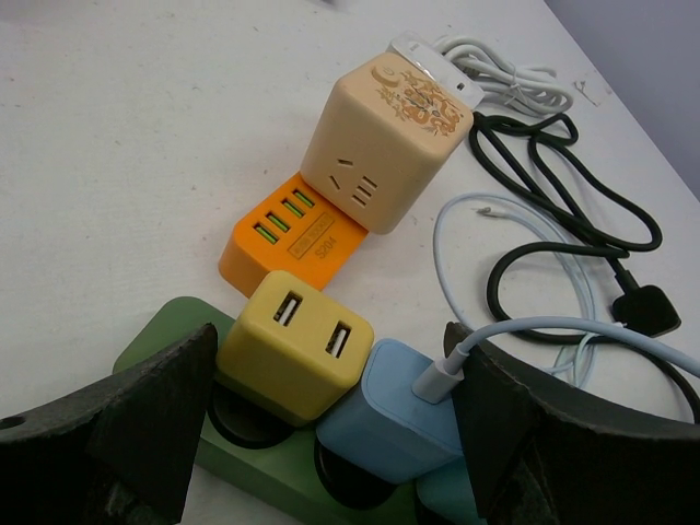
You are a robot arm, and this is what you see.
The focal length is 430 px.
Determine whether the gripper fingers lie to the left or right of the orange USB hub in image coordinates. right
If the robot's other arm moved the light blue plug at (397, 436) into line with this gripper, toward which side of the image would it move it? left
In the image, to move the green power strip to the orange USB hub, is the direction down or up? up
